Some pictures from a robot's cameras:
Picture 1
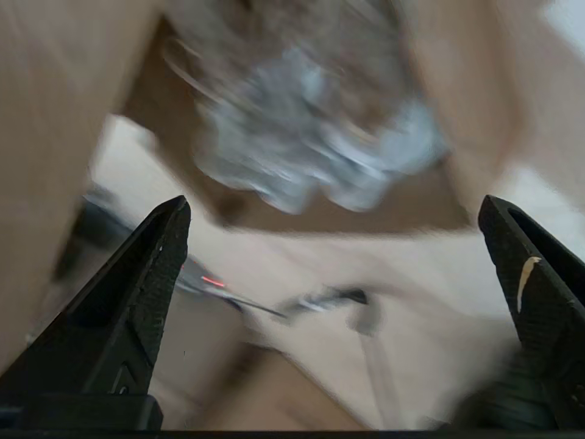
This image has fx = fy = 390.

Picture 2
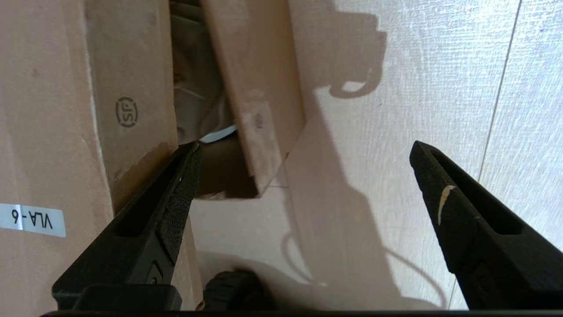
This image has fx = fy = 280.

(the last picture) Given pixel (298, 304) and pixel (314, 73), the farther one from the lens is pixel (298, 304).
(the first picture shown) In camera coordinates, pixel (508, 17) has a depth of 0.27 m.
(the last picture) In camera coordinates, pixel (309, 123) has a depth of 0.27 m.
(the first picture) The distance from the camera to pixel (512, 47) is 0.28 m.
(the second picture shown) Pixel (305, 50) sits 0.24 m from the camera.
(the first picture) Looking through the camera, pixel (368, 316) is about 0.67 m away.
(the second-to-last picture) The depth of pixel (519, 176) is 0.35 m.
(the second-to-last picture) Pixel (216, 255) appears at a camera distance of 0.84 m.
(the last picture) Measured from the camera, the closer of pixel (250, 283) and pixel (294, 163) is pixel (294, 163).
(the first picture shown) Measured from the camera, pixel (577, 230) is 0.35 m away.
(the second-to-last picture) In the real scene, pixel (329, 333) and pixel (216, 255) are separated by 0.29 m, point to point.
